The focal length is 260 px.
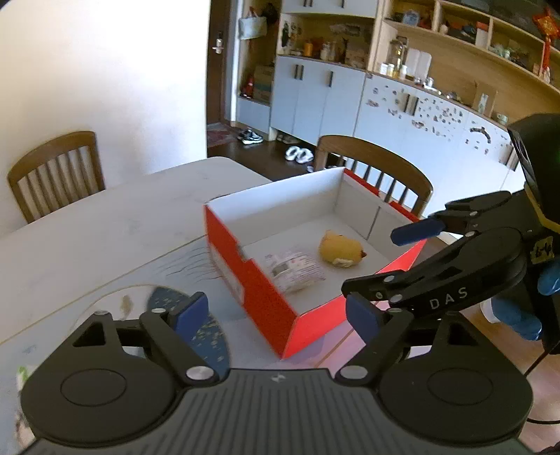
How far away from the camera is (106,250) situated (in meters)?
0.39

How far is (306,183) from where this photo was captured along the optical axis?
17.32 inches

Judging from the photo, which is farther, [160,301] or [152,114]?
[152,114]

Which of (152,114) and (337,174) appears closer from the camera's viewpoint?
(337,174)

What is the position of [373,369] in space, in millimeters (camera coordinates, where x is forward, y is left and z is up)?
(60, -26, -36)

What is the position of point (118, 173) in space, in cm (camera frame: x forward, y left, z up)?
(110.5, 78.6, 30.2)

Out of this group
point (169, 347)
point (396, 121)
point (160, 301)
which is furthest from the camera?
point (396, 121)

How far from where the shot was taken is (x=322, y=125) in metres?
2.17

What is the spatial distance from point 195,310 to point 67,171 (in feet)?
3.97

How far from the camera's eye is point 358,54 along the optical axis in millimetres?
1744

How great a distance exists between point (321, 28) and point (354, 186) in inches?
96.73

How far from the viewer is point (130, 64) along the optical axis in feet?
2.74

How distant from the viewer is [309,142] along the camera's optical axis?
2.50 metres

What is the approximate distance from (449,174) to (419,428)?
6.373ft

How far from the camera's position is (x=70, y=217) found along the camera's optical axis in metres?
0.44

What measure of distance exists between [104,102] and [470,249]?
1285mm

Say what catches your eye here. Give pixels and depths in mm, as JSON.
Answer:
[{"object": "red cardboard box", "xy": [259, 291], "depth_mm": 275}, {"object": "yellow plush toy", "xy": [341, 249], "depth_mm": 395}, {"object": "pink-and-white packet", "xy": [294, 268], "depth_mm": 355}]

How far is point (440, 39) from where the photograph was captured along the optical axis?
4.023ft
